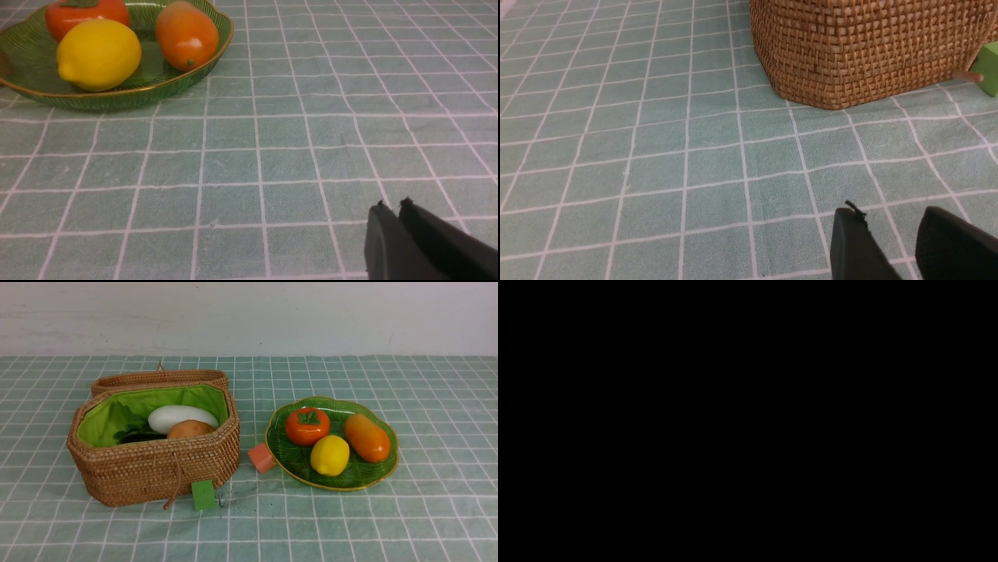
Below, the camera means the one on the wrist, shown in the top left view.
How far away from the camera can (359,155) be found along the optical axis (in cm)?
30.2

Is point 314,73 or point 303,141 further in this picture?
point 314,73

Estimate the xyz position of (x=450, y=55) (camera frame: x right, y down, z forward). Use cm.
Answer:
(23.4, -11.0, 42.8)

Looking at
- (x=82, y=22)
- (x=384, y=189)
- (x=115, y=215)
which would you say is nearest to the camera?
(x=115, y=215)

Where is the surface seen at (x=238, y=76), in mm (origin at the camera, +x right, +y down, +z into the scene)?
(-20, -77, 390)

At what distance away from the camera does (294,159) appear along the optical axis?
298 mm

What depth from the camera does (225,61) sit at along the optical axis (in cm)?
41.2

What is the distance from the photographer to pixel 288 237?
244mm

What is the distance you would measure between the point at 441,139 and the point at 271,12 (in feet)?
1.003

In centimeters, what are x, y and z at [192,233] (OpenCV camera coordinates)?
(-4.4, 6.1, 24.6)

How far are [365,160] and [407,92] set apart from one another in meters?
0.120

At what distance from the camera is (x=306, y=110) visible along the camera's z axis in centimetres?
34.7

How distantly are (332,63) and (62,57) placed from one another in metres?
0.282

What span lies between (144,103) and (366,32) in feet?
0.998

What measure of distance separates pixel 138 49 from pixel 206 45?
0.227ft

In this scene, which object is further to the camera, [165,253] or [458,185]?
[458,185]

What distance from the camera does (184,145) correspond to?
0.309 m

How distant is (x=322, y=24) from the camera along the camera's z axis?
0.487 metres

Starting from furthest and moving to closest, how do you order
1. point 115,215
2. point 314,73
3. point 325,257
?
point 314,73 > point 115,215 > point 325,257

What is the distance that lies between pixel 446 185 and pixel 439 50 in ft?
0.745

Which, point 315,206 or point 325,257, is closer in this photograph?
point 325,257

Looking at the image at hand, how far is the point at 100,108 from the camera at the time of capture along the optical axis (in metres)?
0.326

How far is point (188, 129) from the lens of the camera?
1.062ft
